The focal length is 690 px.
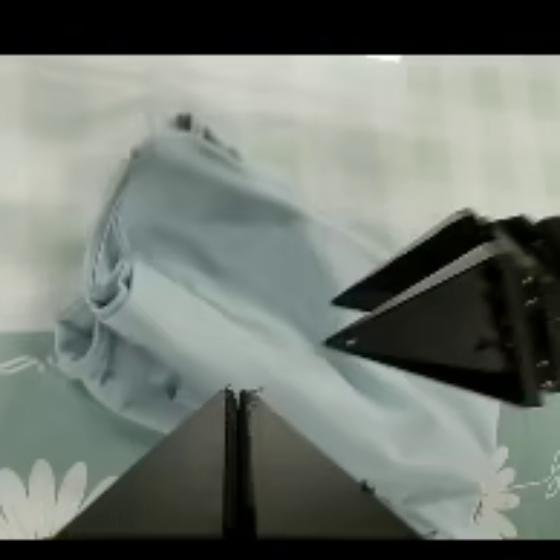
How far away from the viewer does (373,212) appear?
52.5cm

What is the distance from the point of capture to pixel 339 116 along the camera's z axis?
52.6 cm

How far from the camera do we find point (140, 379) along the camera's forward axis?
39.9 cm

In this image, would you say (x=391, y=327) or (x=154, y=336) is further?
(x=154, y=336)

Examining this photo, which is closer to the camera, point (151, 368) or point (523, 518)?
point (151, 368)

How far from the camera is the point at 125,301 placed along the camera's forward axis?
38.5cm

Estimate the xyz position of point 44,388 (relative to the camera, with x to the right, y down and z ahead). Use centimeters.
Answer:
(-12.8, 5.9, 37.1)

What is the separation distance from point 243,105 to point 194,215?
0.095 meters

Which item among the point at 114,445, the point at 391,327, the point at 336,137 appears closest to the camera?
the point at 391,327

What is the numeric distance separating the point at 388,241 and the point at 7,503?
0.321m

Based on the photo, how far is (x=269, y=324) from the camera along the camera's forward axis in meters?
0.453

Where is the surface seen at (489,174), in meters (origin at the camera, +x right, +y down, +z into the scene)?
(0.178, -0.090, 0.604)

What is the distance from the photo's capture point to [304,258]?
18.70 inches

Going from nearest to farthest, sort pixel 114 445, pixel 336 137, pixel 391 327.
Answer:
pixel 391 327 → pixel 114 445 → pixel 336 137

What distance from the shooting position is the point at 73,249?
15.55 inches

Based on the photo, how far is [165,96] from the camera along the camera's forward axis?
44.7 centimetres

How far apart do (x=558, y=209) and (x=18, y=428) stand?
0.506 meters

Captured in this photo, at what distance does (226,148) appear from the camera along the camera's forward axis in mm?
462

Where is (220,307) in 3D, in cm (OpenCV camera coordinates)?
(-3.7, 1.7, 43.7)

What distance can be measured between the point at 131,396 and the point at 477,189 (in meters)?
0.351

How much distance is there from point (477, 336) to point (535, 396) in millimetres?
32

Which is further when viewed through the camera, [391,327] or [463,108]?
[463,108]

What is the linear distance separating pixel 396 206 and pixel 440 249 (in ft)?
0.782
